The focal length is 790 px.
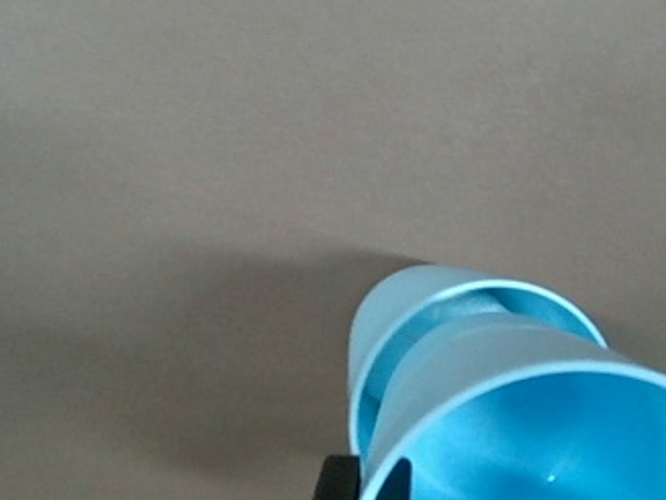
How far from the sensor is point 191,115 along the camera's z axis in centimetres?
26.9

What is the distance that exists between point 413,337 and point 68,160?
128 mm

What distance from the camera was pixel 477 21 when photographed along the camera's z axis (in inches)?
10.70

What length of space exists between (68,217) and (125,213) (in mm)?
18

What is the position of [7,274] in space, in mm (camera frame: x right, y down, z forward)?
(-107, 8, 272)

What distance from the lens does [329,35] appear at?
0.27 metres

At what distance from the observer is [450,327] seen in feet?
0.74

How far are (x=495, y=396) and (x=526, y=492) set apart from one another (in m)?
0.03

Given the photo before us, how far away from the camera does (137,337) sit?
11.01 inches

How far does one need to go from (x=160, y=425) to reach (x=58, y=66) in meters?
0.13

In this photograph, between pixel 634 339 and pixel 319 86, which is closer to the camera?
pixel 319 86

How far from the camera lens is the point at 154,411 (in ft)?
0.93

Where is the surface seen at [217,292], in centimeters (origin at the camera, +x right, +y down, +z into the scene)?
(-3.9, 1.5, 27.9)

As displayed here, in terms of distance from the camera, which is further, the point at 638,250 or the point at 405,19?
the point at 638,250

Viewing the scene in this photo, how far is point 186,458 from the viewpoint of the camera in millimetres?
288

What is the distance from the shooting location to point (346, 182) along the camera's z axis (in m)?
0.28

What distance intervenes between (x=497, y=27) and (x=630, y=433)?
148 millimetres

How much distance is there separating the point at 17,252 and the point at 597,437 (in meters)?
0.19

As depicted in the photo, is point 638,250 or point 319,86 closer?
point 319,86

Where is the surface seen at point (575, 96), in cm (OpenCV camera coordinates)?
(8.8, -5.6, 27.9)

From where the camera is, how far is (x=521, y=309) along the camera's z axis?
289mm
